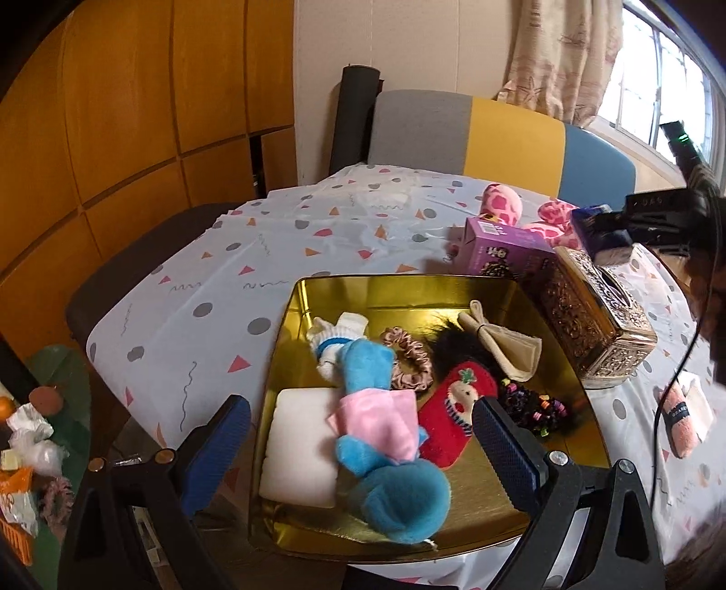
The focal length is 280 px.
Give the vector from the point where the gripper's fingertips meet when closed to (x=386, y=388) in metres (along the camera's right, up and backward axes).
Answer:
(0.020, -0.020, -0.079)

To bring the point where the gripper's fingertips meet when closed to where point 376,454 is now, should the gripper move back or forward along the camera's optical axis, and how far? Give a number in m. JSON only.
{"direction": "forward", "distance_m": 0.031}

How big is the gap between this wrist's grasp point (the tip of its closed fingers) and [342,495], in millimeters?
100

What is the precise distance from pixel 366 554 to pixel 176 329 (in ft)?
1.15

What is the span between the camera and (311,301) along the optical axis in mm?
334

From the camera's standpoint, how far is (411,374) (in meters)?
0.27

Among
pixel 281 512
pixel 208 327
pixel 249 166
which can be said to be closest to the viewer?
pixel 281 512

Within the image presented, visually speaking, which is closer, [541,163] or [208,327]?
[208,327]

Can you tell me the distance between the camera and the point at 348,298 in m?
0.34

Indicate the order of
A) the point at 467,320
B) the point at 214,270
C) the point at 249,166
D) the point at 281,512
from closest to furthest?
the point at 281,512 < the point at 467,320 < the point at 214,270 < the point at 249,166

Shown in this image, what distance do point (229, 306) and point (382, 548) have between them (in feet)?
1.12

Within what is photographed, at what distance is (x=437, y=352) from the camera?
295 mm

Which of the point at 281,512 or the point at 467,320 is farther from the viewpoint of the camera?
the point at 467,320

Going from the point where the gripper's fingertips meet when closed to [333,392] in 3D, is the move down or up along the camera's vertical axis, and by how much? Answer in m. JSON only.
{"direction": "down", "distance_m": 0.026}

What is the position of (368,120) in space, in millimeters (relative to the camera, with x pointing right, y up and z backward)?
(33, 840, -975)

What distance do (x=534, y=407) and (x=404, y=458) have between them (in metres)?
0.14

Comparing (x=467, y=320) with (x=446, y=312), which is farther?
(x=446, y=312)

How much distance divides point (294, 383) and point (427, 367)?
0.13 meters

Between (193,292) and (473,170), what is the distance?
0.97m

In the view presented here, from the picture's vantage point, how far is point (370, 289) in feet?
1.08

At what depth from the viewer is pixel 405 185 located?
2.291 ft

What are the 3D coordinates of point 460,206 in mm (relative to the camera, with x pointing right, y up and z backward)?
(250, 275, -624)

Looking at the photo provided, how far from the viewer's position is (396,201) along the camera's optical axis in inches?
24.03

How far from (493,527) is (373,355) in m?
0.18

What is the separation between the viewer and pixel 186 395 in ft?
0.82

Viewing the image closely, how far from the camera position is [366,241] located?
1.554ft

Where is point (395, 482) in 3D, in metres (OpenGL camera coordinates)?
(0.020, -0.096, -0.140)
